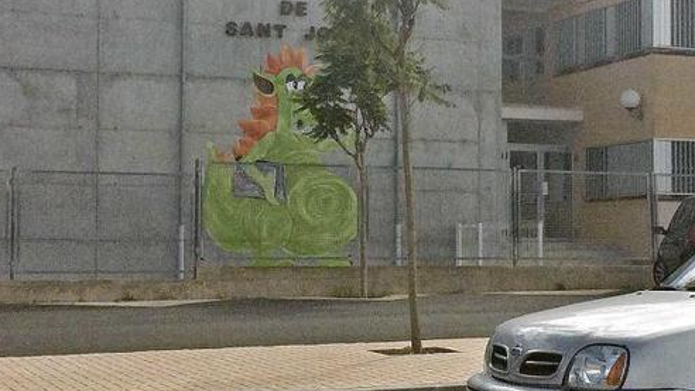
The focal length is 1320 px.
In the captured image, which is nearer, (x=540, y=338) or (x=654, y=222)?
(x=540, y=338)

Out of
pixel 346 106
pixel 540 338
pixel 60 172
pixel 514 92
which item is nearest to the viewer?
pixel 540 338

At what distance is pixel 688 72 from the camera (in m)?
29.8

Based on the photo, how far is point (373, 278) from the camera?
2293 cm

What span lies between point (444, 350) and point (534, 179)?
1256 cm

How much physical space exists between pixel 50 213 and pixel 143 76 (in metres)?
3.61

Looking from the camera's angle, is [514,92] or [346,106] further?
[514,92]

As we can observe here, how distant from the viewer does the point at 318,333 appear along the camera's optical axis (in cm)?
1588

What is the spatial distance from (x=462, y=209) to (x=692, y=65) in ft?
24.0

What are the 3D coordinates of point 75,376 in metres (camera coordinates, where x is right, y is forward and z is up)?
(-2.36, 11.68, -1.57)

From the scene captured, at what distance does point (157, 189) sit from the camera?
24181 millimetres

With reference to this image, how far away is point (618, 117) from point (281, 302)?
12.8 metres

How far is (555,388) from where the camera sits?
19.3 ft

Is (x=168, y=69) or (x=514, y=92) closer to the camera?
(x=168, y=69)

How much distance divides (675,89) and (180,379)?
20.8 metres

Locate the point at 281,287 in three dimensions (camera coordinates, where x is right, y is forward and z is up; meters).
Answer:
(-1.10, 22.30, -1.54)

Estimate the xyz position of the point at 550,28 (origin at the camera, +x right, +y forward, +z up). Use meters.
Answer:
(5.26, 33.86, 4.33)

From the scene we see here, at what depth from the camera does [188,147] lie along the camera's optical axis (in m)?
25.9

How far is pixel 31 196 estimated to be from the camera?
23.5 m

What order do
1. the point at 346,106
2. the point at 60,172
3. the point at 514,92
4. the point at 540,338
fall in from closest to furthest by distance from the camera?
1. the point at 540,338
2. the point at 346,106
3. the point at 60,172
4. the point at 514,92

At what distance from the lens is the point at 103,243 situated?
2391 cm

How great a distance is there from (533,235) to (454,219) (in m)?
1.89

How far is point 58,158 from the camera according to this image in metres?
25.1
